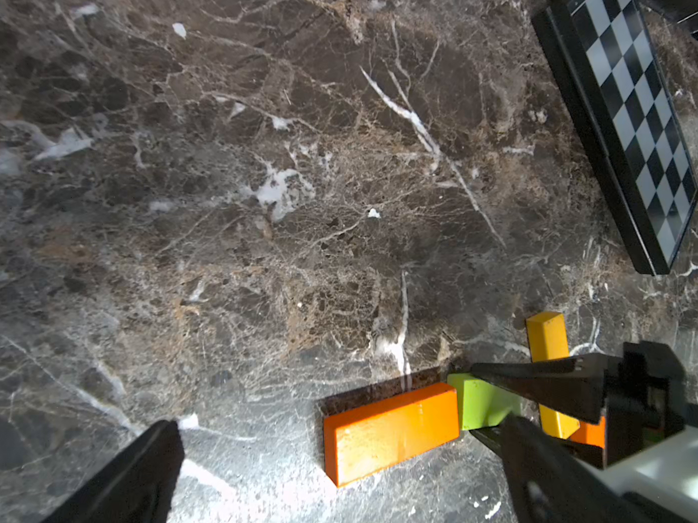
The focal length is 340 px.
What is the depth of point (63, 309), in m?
0.14
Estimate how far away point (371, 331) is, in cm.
20.4
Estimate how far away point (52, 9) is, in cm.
13.9
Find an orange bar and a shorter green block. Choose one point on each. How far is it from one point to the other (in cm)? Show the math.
Orange bar: pixel (389, 430), depth ≈ 18.9 cm
Shorter green block: pixel (486, 401), depth ≈ 22.6 cm
Offset across the image ≈ 7.1 cm
Depth offset = 22.6 - 18.9 = 3.7 cm
Total distance = √(offset across the image² + depth offset²) = √(7.1² + 3.7²) = 8.0 cm
